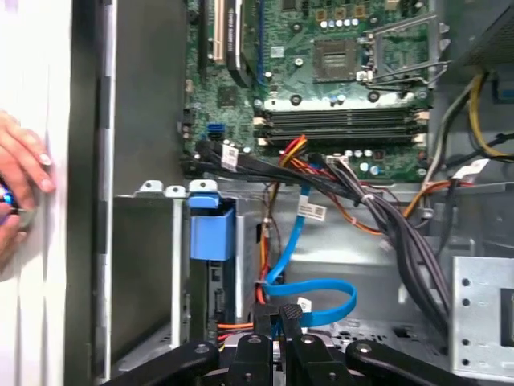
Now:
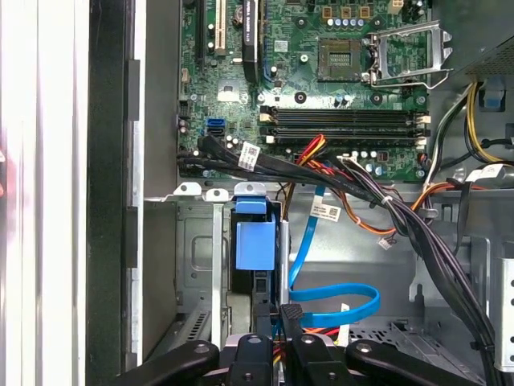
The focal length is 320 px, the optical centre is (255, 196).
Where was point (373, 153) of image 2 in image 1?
[367, 152]
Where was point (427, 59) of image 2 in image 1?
[428, 52]
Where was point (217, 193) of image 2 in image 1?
[175, 189]
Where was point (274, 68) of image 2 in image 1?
[268, 74]
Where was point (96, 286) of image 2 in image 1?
[72, 268]
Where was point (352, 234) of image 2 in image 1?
[353, 235]
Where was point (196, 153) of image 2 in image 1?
[197, 156]
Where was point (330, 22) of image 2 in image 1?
[323, 25]
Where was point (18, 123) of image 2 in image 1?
[58, 135]
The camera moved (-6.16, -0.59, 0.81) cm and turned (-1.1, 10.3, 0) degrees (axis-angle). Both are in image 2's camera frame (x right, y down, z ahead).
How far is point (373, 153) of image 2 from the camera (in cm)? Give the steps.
Same point in image 1: (367, 152)
Lens distortion: small
Corrected for the turn = (367, 152) rotated by (1.1, -10.3, 0) degrees = (306, 148)
Disparity in x = 306 - 373 = -67 px
Pixels from centre = 306 - 255 = 51 px
Depth = (focal length × move right - pixels from centre × move ahead) / disparity = (320 × (-6.16) - 51 × 0.81) / (-67) = (-1971.2 - 41.31) / (-67) = -2012.51 / (-67) = 30.0 cm
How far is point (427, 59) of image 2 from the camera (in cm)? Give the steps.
Same point in image 1: (428, 52)
Lens distortion: small
Corrected for the turn = (428, 52) rotated by (1.1, -10.3, 0) degrees = (361, 56)
Disparity in x = 361 - 427 = -66 px
Pixels from centre = 361 - 255 = 106 px
Depth = (focal length × move right - pixels from centre × move ahead) / disparity = (320 × (-6.16) - 106 × 0.81) / (-66) = (-1971.2 - 85.86) / (-66) = -2057.06 / (-66) = 31.2 cm
